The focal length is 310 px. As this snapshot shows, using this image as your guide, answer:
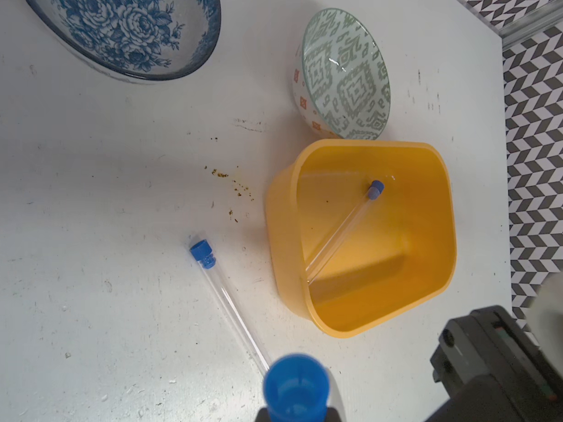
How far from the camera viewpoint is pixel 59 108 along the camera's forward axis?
0.222 metres

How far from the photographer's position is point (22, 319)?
0.194 metres

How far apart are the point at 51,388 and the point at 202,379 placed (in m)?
0.109

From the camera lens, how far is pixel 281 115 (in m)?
0.338

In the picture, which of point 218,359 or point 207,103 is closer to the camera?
point 218,359

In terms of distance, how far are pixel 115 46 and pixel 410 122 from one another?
0.403 metres

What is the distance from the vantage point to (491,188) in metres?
0.637

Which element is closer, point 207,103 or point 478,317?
point 478,317

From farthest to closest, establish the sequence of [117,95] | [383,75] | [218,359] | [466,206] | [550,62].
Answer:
[550,62] > [466,206] > [383,75] > [218,359] > [117,95]

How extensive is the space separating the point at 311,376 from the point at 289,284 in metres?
0.194

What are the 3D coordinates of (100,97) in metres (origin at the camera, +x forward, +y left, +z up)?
(0.238, 0.137, 0.079)

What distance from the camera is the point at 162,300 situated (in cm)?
24.5

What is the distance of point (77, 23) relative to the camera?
0.713 ft

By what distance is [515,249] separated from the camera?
683 millimetres

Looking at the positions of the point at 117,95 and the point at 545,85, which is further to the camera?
the point at 545,85

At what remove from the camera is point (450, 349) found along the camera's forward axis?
13.6cm

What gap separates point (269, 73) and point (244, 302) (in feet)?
0.729

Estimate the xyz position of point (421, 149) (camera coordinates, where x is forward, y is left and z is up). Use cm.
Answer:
(36.9, -16.4, 6.6)

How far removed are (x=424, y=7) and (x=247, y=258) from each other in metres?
0.507

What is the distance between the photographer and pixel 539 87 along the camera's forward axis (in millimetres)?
666

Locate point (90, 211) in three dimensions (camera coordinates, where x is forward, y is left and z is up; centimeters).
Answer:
(22.4, 14.0, -0.2)

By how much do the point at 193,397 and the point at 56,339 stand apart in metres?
0.115

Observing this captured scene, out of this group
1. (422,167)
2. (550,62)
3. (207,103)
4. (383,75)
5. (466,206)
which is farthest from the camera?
(550,62)
